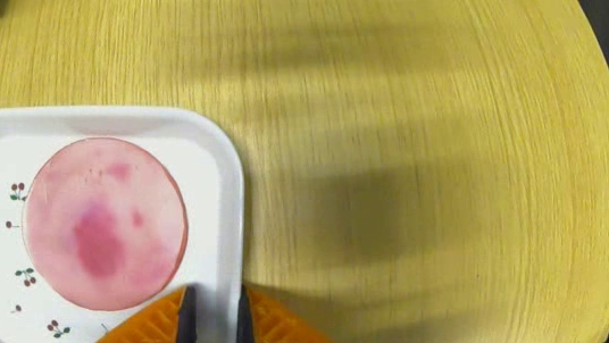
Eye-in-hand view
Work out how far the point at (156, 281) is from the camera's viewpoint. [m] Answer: 0.129
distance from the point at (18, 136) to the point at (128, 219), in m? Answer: 0.074
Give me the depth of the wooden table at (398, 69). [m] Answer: 0.145
